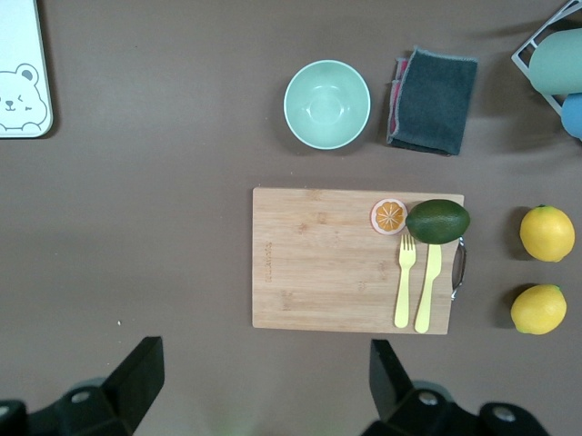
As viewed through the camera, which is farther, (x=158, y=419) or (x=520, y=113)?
(x=158, y=419)

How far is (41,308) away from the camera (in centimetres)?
61.6

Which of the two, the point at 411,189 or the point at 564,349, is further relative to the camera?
the point at 564,349

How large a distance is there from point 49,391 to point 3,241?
0.946 ft

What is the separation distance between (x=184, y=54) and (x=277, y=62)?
14.3 centimetres

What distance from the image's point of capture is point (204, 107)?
54.4cm

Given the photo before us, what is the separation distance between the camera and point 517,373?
0.606 metres

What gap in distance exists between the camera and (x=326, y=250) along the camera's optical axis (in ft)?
1.849

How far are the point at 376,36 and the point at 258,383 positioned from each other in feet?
1.987

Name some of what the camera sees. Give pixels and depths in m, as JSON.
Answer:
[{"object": "cutting board", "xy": [350, 259], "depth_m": 0.565}]

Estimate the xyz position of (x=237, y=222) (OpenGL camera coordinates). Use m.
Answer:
(-0.090, -0.004, -0.576)

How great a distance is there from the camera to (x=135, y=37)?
0.529m

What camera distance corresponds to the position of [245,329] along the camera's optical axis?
610 mm

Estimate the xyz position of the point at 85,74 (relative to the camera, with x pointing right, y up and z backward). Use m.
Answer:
(-0.324, 0.227, -0.542)

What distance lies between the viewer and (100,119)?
0.554m

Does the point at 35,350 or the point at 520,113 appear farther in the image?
the point at 35,350

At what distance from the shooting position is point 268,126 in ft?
1.791

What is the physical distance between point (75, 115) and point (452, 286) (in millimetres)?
665
